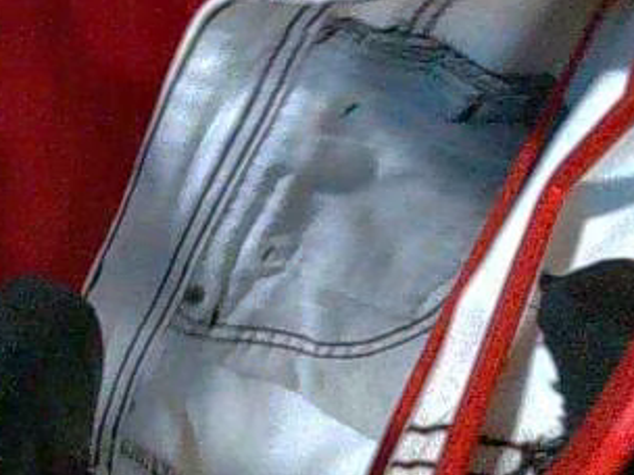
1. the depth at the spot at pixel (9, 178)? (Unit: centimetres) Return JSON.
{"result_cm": 29.0}
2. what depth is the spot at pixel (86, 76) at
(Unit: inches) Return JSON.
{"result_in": 12.6}
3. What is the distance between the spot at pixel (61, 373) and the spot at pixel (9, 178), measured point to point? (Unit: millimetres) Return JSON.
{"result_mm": 226}
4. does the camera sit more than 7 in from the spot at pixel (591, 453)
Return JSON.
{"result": false}
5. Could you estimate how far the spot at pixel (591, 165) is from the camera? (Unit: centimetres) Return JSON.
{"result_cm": 12.3}
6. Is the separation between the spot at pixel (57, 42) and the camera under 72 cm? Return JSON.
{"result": true}
